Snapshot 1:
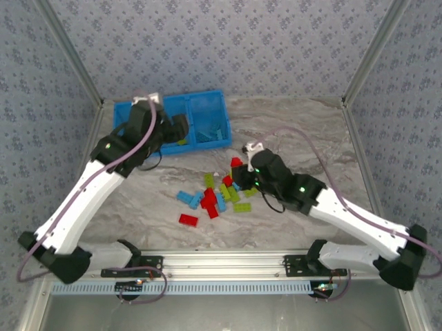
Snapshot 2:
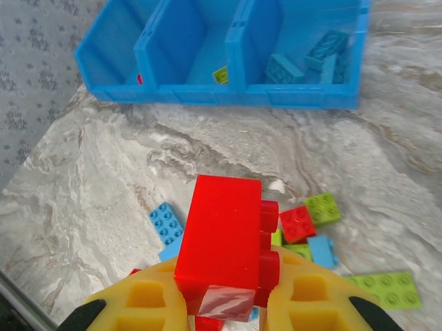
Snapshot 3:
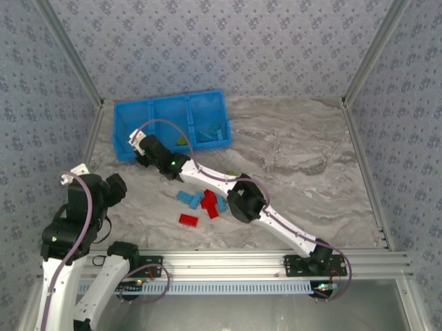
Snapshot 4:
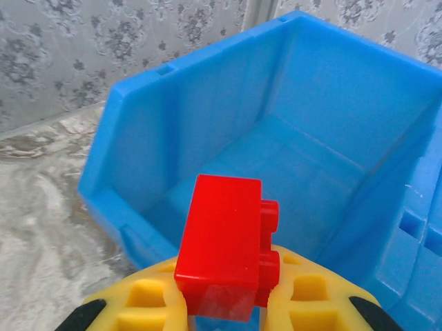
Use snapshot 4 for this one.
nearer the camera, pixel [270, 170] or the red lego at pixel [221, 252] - the red lego at pixel [221, 252]
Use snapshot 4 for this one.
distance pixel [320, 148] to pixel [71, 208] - 24 cm
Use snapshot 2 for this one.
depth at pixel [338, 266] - 29 cm
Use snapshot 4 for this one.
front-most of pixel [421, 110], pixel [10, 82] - pixel [421, 110]
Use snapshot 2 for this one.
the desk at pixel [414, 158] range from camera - 31 cm
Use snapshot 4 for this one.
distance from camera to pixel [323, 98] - 27 cm
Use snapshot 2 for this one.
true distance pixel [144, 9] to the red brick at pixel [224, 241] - 64 cm
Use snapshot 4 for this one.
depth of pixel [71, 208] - 21 cm
